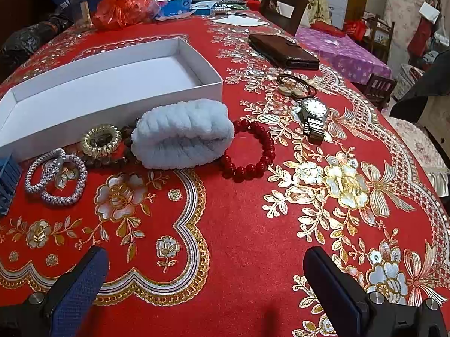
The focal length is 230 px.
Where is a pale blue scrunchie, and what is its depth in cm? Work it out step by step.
Position in the image: (182, 136)
Endpoints: (132, 142), (233, 127)
Apparent size = √((233 - 132)² + (142 - 127)²) = 102 px
Real size ≈ 7.8 cm
Distance = focal length · real size / apparent size = 230 · 7.8 / 102 = 17.6 cm
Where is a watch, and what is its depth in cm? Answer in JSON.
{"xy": [312, 115], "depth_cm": 23.3}
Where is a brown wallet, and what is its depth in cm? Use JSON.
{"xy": [282, 52], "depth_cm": 34.9}
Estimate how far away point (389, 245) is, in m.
0.142
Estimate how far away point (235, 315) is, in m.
0.123
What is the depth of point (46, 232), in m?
0.156
